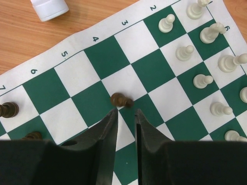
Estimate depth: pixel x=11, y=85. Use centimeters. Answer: 18.1cm
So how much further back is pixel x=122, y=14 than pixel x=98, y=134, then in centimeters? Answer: 9.7cm
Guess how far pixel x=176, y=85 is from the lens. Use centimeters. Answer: 18.3cm
